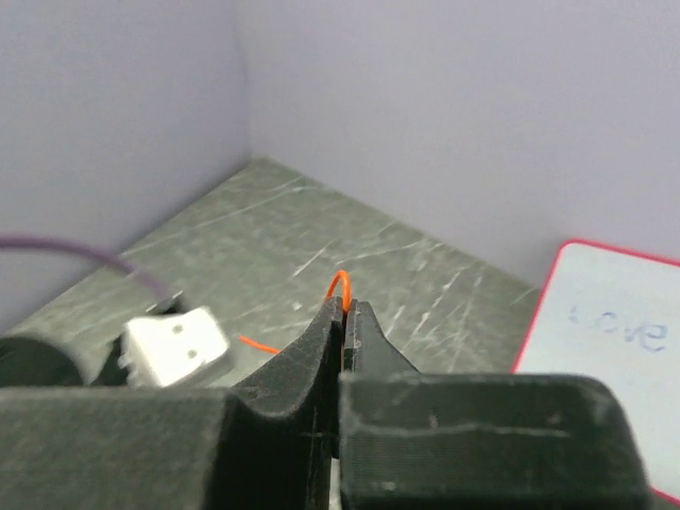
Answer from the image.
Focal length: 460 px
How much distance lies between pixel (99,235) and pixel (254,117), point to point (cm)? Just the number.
38.5
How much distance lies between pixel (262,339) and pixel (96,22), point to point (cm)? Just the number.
50.5
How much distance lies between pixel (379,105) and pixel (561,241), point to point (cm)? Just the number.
36.6
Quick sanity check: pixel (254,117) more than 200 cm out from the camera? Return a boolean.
false
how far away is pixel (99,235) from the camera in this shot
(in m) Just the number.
0.810
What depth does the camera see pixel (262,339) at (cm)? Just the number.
70.9
